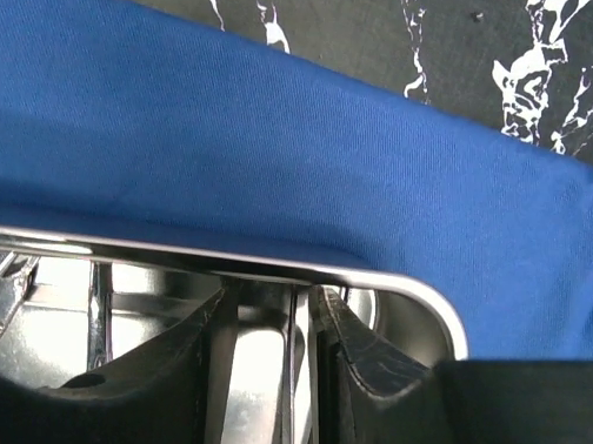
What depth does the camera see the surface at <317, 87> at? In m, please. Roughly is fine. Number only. 0.14
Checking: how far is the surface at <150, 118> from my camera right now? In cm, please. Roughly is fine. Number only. 13
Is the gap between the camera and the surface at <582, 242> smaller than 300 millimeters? Yes
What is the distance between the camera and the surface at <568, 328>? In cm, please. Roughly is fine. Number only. 18
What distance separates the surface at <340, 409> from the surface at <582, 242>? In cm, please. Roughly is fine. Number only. 15
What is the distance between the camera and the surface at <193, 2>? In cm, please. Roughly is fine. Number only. 13
